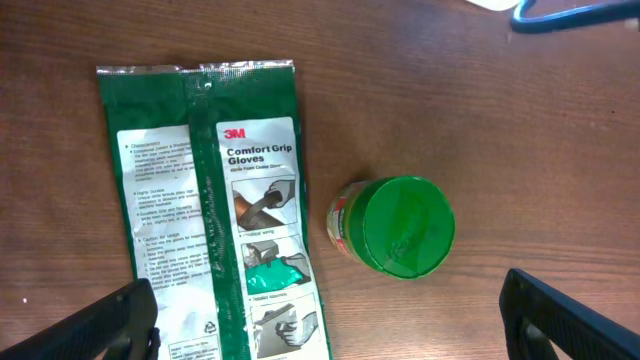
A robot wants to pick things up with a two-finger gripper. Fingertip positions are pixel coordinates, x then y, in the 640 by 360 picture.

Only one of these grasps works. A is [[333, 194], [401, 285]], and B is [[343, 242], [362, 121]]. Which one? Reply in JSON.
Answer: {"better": "A", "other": "finger_hits_object"}

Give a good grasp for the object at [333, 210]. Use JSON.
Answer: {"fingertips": [[380, 286], [393, 164]]}

